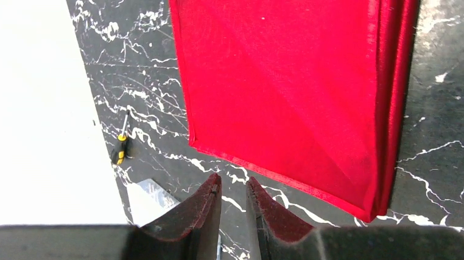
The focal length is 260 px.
Relative to my gripper, is the cloth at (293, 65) on the left or the right?

right

Is the gap between the fingertips and the screwdriver smaller than 0.86 m?

yes

Along the approach vector, what's the offset from the TCP to the cloth in meters?

about 0.100 m

